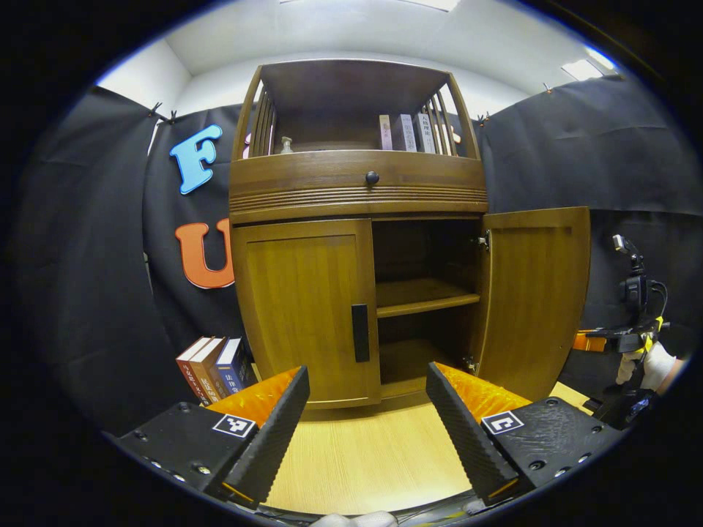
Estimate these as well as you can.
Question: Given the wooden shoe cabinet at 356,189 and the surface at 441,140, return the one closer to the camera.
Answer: wooden shoe cabinet at 356,189

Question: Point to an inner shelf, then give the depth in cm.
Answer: 425,296, 53.4 centimetres

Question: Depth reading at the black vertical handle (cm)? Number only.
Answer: 44.0

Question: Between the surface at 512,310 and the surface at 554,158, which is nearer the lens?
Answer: surface at 512,310

